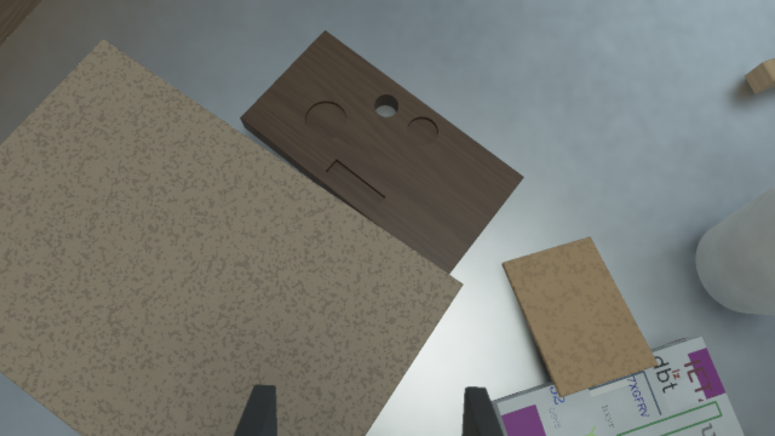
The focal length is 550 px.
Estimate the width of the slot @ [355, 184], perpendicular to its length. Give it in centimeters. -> 1.1
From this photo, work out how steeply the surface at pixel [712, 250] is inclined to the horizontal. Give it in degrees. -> 82
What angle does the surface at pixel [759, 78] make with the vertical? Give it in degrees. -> 0
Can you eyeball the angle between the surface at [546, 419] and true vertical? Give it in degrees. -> 90
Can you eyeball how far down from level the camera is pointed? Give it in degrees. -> 75
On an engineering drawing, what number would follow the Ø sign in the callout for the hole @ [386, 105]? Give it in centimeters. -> 1.6
